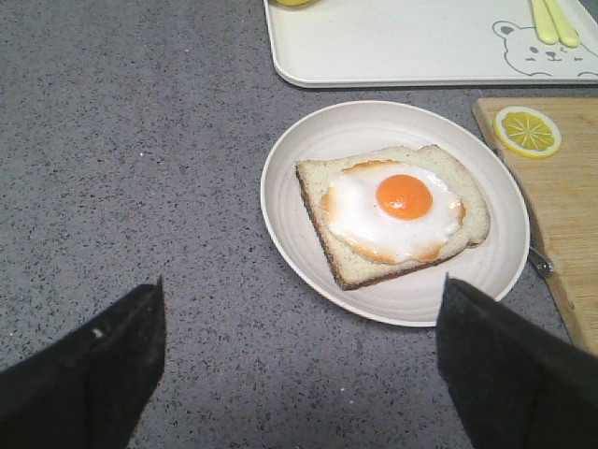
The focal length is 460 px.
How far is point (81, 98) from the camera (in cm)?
39.6
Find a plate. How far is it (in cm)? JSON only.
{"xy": [351, 128], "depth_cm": 39.6}
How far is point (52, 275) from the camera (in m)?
0.304
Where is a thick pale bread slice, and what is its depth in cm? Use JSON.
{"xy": [353, 271], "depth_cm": 31.0}
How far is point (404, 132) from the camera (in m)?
0.398
